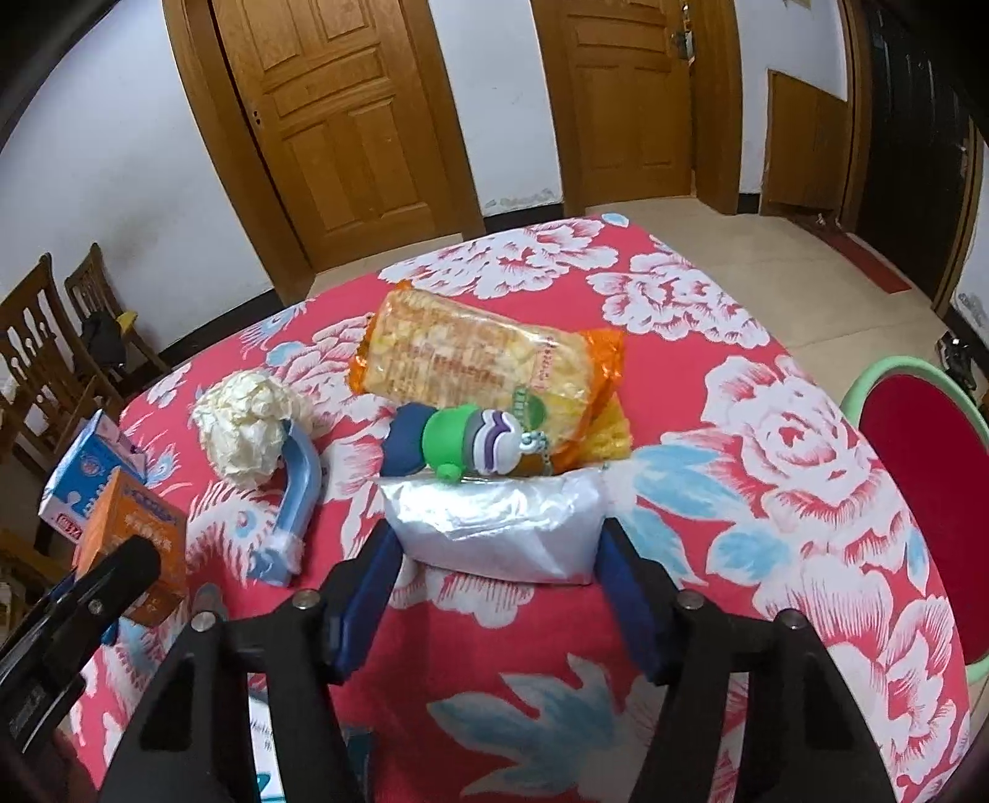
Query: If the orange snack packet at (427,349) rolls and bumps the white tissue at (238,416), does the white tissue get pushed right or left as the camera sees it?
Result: left
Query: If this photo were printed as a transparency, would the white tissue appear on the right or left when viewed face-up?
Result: left
